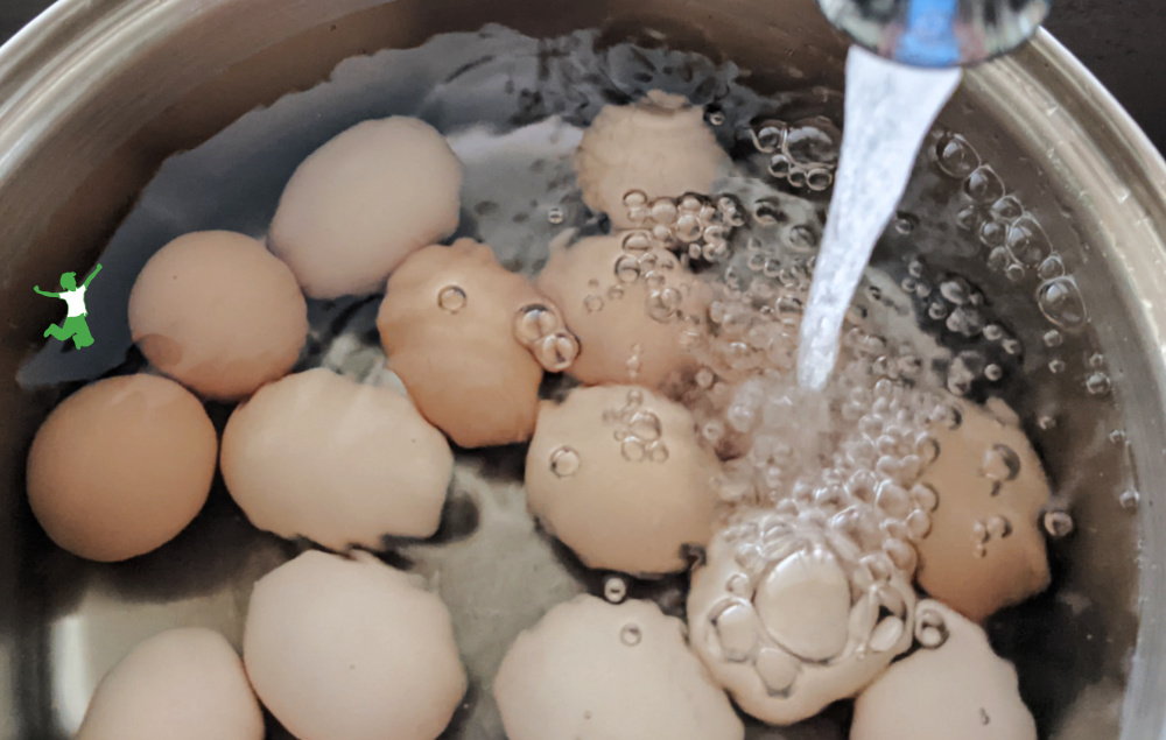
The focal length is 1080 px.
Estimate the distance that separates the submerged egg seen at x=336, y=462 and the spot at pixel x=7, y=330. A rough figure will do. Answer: 0.09 meters
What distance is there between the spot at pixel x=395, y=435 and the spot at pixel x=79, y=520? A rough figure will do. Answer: 0.08 meters
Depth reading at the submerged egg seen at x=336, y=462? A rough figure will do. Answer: 0.26 meters
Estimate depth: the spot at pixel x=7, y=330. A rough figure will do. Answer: 0.26 meters
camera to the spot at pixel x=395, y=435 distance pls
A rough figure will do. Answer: 0.27 meters
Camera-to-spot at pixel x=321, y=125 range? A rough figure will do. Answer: 0.30 meters
